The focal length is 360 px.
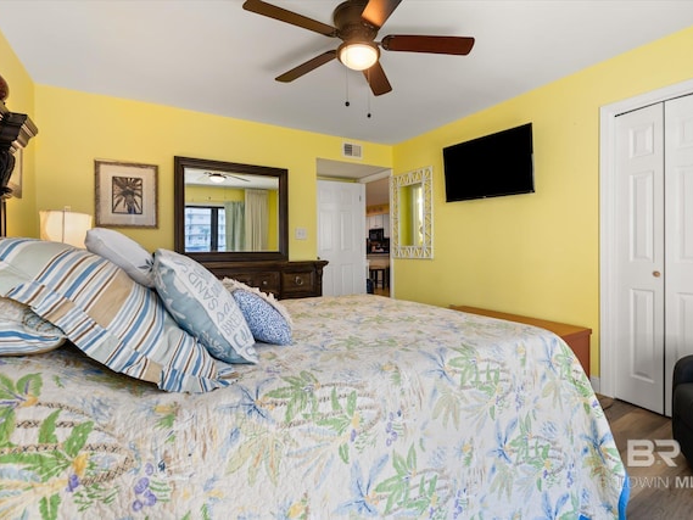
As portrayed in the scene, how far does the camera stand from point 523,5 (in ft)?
6.47

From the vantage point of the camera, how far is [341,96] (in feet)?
10.5

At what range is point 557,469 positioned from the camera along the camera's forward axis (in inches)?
50.5

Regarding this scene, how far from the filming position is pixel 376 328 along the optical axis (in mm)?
1594

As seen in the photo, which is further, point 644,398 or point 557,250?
point 557,250

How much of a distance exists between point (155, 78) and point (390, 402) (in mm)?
3098

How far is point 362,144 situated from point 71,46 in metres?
2.93

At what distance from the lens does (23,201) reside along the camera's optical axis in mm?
2728

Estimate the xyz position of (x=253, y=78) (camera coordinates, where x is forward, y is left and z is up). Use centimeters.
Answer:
(291, 74, 145)

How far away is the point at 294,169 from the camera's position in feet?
13.7

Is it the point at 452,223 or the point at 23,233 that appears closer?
the point at 23,233

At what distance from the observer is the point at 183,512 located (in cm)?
75

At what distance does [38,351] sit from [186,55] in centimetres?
238

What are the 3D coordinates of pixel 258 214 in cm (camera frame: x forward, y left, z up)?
(394, 95, 49)

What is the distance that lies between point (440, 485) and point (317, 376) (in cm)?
50

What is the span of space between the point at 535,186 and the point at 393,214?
6.51 feet

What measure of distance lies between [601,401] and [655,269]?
1.02 meters

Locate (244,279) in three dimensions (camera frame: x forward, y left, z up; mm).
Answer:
(3586, 1004, -192)

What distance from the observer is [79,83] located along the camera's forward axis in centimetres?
299

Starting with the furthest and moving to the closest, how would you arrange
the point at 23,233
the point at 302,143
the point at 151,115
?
the point at 302,143
the point at 151,115
the point at 23,233

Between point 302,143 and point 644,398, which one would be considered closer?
point 644,398

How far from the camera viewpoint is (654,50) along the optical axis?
7.60 feet

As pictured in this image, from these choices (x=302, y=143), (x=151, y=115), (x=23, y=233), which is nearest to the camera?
(x=23, y=233)
